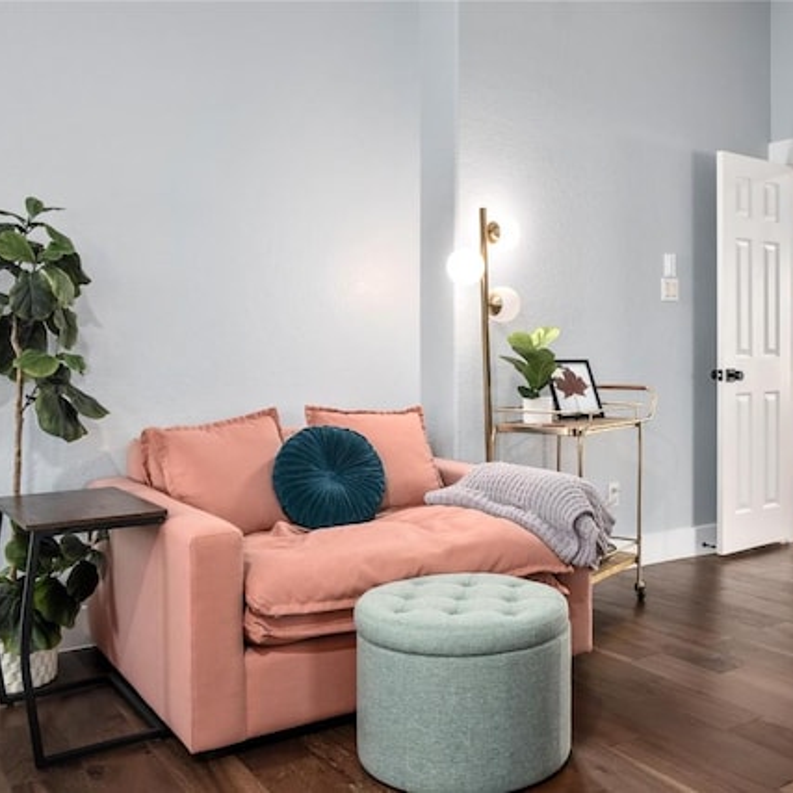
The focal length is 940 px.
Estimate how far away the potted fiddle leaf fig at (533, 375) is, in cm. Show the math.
Opposite edges: (537, 327), (530, 423)
Physical span ~ 38.1 cm
Span in the image = sqrt((537 - 530)**2 + (423 - 327)**2) = 96 px
Depth = focal length * physical span / span in the image = 940 * 38.1 / 96 = 373.1 cm
